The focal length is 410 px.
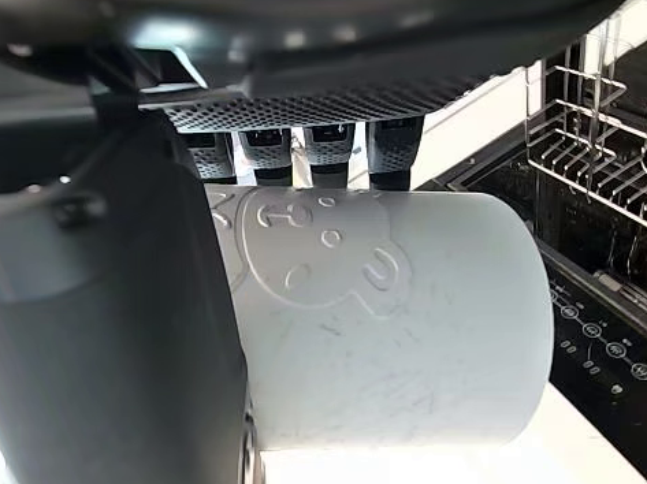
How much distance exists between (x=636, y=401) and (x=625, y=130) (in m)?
0.35

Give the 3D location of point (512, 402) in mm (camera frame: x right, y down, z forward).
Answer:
(39, 34, 88)

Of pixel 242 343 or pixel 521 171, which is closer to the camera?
pixel 242 343

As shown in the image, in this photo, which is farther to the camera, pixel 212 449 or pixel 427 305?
pixel 427 305

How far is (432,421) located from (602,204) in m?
0.52

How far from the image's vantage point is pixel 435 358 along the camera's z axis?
0.09m

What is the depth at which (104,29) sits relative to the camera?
0.04 metres

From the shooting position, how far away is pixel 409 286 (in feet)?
0.29

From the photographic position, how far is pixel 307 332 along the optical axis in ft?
0.27

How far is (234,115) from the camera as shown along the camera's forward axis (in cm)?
7.4

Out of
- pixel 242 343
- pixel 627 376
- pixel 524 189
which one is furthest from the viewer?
pixel 524 189

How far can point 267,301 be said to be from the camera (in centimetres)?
8.3

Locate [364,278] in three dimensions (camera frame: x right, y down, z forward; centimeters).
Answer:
(0.9, 0.8, 8.7)

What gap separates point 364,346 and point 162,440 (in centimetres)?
4.2

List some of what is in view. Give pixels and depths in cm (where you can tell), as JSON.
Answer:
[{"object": "cup", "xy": [412, 311], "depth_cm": 8.7}, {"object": "rack", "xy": [644, 105]}]

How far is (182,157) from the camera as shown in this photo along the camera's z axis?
5.6 cm

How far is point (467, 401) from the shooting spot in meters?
0.09

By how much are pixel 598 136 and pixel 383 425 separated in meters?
0.59
